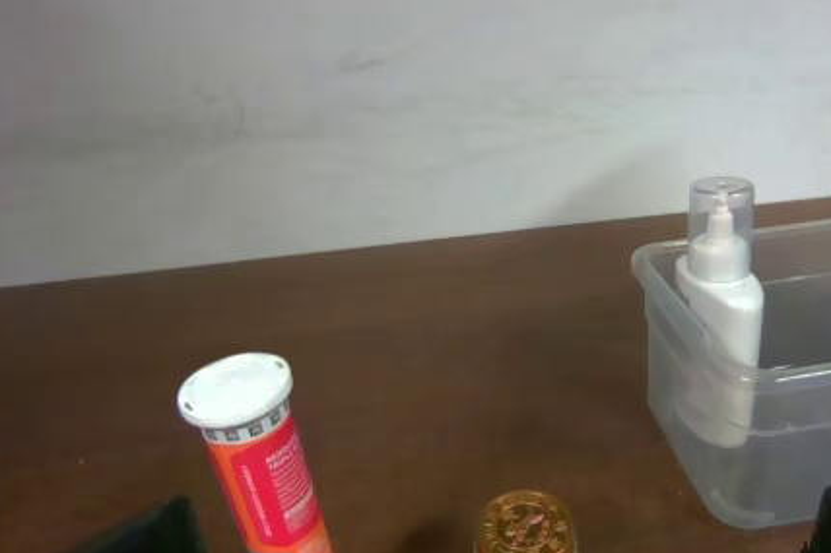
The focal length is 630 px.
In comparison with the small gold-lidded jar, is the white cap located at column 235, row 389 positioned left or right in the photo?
left
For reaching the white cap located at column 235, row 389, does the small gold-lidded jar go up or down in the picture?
up
